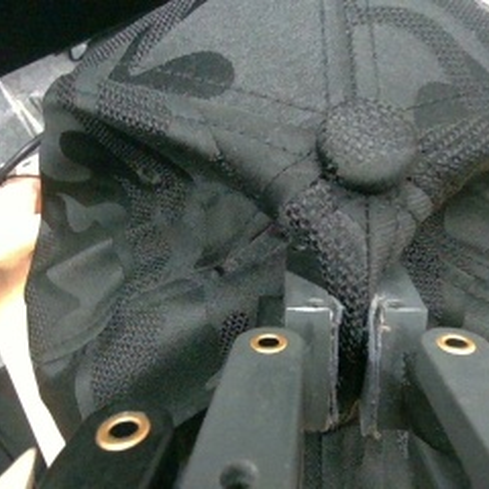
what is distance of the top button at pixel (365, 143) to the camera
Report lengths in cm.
8.2 cm
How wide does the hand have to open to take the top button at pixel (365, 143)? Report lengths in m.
0.017 m
